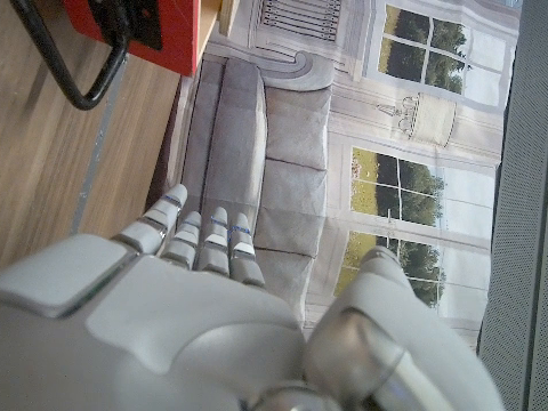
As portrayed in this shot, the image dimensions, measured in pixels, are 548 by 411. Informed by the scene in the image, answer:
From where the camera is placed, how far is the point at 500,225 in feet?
4.485

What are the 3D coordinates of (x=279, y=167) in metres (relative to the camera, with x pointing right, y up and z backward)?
(0.009, 0.078, -0.568)

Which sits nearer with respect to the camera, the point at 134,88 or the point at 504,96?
the point at 134,88

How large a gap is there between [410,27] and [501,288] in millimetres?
1246

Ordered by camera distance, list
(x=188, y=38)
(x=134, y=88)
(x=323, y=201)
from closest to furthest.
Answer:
(x=188, y=38), (x=134, y=88), (x=323, y=201)

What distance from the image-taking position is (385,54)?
2.194 feet

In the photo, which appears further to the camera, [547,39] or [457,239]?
[547,39]

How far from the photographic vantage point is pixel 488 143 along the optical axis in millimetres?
732

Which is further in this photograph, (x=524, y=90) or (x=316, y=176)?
(x=524, y=90)

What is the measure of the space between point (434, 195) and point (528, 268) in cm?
97.7

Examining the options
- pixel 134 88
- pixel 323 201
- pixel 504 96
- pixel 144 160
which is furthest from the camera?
pixel 504 96

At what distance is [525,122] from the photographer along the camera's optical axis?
54.96 inches

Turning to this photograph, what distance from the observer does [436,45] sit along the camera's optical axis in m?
0.702

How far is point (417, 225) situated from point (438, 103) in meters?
0.311

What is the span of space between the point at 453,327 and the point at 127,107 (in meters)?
0.839

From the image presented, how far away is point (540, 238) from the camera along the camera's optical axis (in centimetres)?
121.1

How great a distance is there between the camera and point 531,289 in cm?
119.2

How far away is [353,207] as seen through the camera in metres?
0.597

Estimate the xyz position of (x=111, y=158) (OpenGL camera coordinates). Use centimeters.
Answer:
(-20.4, 5.5, -30.7)

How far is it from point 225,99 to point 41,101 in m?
0.427

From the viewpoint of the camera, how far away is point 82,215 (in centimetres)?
26.9

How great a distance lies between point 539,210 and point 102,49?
5.607 feet

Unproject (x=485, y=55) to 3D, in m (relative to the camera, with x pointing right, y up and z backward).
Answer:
(0.571, 0.375, -0.738)
